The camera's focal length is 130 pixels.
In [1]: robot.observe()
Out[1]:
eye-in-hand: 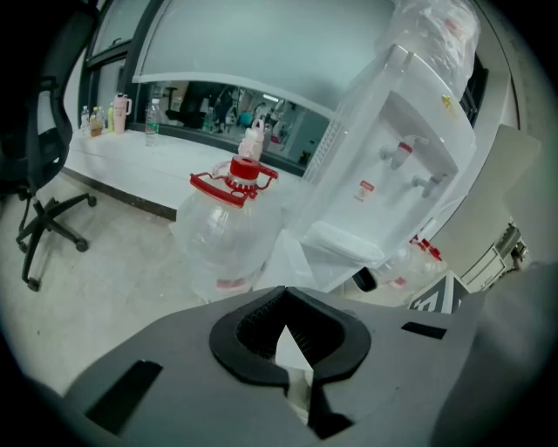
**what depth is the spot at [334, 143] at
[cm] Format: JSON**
{"estimate_cm": 22.9}

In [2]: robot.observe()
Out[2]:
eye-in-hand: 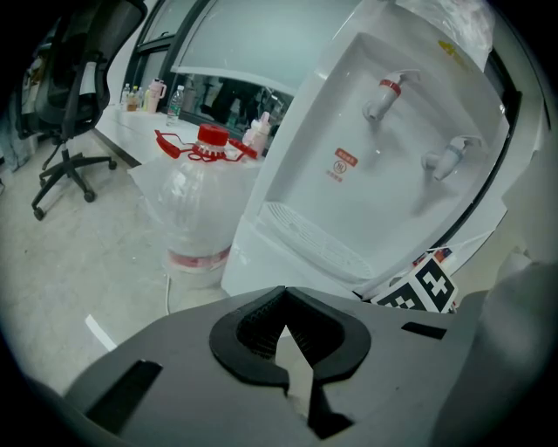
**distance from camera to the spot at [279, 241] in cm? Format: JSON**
{"estimate_cm": 23.3}

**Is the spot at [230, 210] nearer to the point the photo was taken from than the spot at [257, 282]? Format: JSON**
{"estimate": true}

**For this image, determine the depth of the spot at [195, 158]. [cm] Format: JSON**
{"estimate_cm": 20.7}

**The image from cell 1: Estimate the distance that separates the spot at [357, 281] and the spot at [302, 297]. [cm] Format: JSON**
{"estimate_cm": 70.3}

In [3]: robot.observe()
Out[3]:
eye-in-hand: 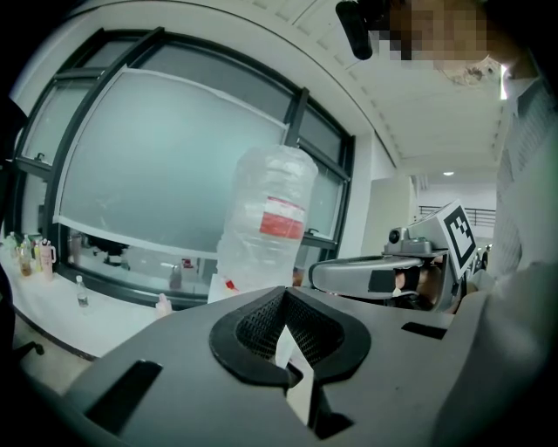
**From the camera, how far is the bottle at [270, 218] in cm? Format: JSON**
{"estimate_cm": 34.1}

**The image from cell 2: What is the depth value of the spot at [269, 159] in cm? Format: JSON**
{"estimate_cm": 17.8}

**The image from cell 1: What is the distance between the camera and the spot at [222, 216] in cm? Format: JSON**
{"estimate_cm": 23.6}

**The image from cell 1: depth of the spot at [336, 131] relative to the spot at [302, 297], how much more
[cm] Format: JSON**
{"estimate_cm": 16.4}

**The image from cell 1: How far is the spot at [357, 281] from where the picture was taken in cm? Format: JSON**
{"estimate_cm": 61.1}

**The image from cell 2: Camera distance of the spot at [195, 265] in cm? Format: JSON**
{"estimate_cm": 31.1}

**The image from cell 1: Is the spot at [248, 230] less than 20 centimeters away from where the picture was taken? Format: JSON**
{"estimate": false}

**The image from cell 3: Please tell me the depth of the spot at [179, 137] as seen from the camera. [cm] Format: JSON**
{"estimate_cm": 63.6}

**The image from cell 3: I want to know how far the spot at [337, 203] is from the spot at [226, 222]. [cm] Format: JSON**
{"estimate_cm": 136.9}

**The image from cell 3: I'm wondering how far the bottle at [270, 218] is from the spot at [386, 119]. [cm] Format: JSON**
{"estimate_cm": 213.5}

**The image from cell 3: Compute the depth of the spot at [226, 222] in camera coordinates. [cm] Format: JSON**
{"estimate_cm": 37.3}

